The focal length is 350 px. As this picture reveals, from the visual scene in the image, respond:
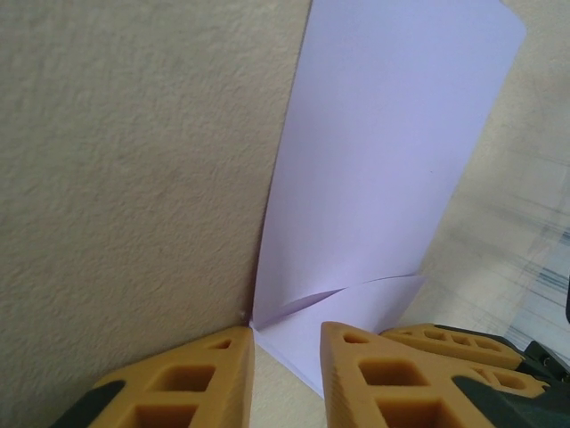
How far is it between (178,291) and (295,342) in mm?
55

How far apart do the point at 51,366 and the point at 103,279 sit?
18 mm

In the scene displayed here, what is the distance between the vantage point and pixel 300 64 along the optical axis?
0.229 feet

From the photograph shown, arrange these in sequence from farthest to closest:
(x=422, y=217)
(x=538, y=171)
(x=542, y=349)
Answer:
(x=538, y=171)
(x=542, y=349)
(x=422, y=217)

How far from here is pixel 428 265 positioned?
0.171 metres

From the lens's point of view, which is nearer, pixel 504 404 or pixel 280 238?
pixel 504 404

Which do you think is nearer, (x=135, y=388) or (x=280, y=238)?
(x=135, y=388)

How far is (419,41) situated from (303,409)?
0.140 m

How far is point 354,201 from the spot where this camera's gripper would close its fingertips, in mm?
44

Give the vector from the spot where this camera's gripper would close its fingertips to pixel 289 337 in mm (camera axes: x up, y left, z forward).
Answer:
(-6, -2, 16)

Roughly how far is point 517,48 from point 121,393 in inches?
6.73

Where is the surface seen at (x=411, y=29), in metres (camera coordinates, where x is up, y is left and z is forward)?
(0.046, -0.033, 0.088)

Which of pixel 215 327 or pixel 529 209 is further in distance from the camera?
pixel 529 209

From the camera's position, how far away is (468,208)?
17.5 centimetres

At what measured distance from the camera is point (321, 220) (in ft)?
0.315

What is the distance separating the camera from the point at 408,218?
0.437 ft

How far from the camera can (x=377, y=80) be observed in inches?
3.44

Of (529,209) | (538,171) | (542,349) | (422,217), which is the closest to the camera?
(422,217)

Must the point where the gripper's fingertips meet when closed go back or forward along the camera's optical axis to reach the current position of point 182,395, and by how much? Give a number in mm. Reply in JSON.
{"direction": "back", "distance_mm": 34}

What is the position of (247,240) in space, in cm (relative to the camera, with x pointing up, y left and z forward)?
(-0.7, 0.8, 8.0)

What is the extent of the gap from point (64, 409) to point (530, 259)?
47.1 centimetres

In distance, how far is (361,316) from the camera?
5.54 inches

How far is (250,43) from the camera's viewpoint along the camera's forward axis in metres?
0.061

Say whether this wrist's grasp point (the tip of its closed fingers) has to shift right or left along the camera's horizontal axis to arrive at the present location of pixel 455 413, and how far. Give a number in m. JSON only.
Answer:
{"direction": "right", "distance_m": 0.026}

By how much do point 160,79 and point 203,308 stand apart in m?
0.050

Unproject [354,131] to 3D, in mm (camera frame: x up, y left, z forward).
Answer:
(21, -19, 90)

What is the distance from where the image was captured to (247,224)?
78mm
